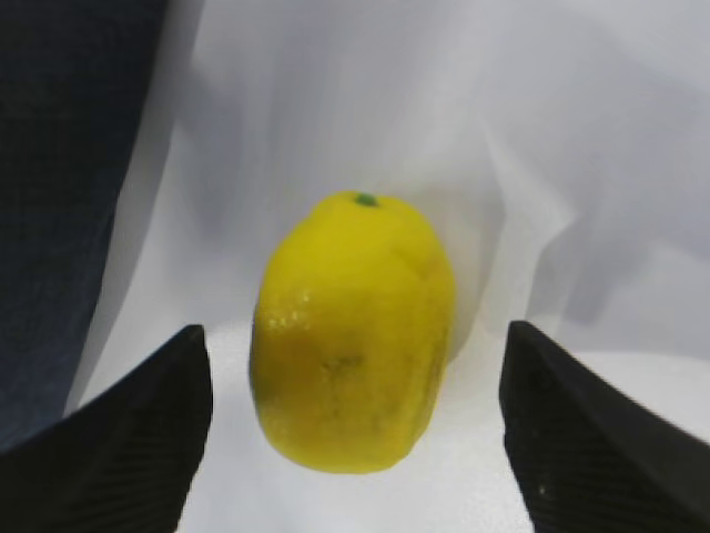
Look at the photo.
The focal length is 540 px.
Measured from the camera, pixel 162,59 is 18.1 cm away.
The lemon seen at 354,332 appears at a camera distance of 10.8 cm.
Seen from the camera, pixel 677,195 lies at a depth of 11.6 cm.
Pixel 629,454 lies at roughly 7.1 cm from the camera.
Measured from the camera, pixel 641,27 is 11.5 cm away.
The camera's distance to pixel 688,350 is greater than its distance to pixel 606,484 by 4.5 cm.
Judging by eye, pixel 672,243 is 11.7 cm from the camera.
The actual distance between the lemon seen at 354,332 and pixel 629,454 is close to 5.3 cm.
